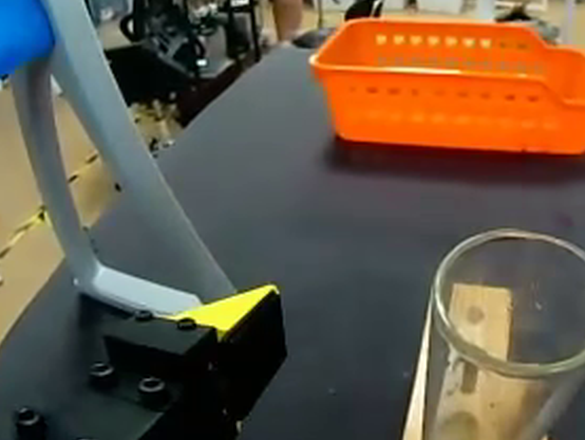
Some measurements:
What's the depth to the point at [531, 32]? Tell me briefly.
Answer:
Around 16.5 in.
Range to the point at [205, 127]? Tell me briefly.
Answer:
The point at [205, 127] sits about 20.6 in away.
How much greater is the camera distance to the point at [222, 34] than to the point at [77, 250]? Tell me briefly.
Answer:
86.3 in behind.
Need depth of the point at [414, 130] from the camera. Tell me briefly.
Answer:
It's roughly 16.4 in from the lens.
